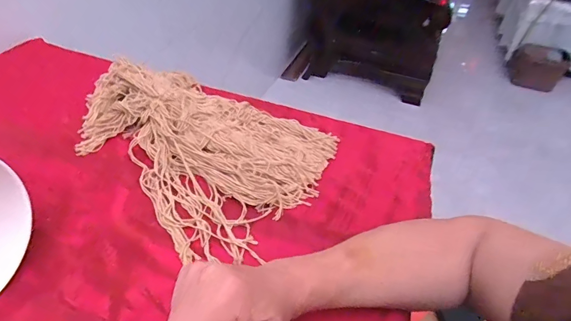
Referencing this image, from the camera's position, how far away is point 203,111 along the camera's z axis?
1.783ft

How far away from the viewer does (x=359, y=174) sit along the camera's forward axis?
19.48 inches

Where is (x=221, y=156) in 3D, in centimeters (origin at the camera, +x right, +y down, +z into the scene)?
(-8.3, -0.5, 48.2)

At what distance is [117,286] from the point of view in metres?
0.367

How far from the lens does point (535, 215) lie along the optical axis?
187.6 centimetres

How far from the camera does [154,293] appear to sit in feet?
1.185

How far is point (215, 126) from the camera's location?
1.718 ft

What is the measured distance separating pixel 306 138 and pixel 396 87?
6.488 ft

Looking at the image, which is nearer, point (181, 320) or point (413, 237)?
point (181, 320)

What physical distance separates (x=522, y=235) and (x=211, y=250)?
0.301 m

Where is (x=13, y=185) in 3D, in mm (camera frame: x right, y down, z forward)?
(-250, 23, 341)

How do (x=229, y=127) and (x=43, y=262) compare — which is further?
(x=229, y=127)

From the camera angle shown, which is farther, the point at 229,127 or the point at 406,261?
the point at 229,127

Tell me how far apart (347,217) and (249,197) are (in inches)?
4.75

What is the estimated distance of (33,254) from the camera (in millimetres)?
389

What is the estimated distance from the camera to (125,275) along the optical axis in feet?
1.235

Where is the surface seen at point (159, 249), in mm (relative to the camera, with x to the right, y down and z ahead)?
(-135, 95, 398)

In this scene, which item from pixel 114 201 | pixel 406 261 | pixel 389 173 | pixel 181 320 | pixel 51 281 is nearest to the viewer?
pixel 181 320

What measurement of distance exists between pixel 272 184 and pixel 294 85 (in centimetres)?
199.7

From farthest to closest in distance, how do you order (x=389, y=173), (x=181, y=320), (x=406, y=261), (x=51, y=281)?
(x=389, y=173) > (x=51, y=281) > (x=406, y=261) > (x=181, y=320)

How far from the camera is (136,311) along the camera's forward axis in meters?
0.346

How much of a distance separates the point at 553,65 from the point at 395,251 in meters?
2.479

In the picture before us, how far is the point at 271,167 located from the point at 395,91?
6.832 ft
